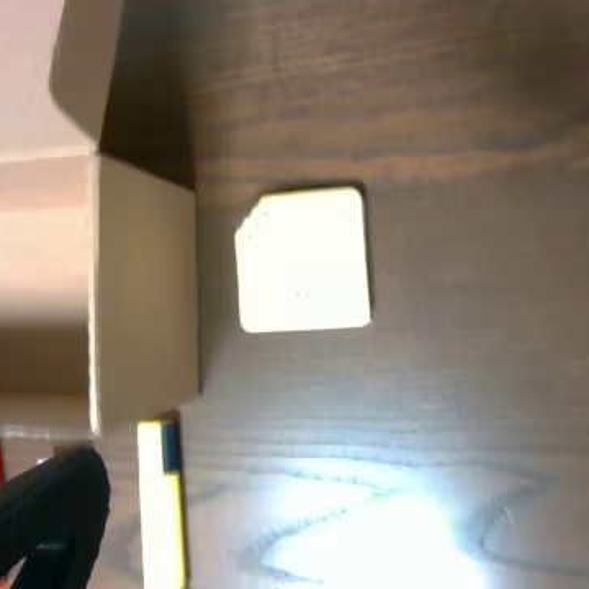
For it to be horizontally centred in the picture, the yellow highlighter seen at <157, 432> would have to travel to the right.
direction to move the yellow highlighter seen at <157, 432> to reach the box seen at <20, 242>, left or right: left
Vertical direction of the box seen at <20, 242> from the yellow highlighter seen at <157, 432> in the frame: up
